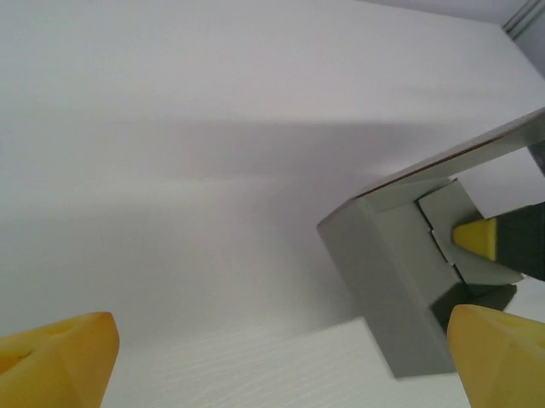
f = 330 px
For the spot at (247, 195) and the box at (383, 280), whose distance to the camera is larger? The spot at (247, 195), by depth.
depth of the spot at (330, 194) The depth is 0.333m.
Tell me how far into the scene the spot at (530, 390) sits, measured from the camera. 0.064m, roughly.
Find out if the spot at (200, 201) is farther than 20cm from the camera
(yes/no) Yes.
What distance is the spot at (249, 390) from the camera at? Roughly 0.227m from the viewpoint.
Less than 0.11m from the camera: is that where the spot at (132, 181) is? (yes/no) No.
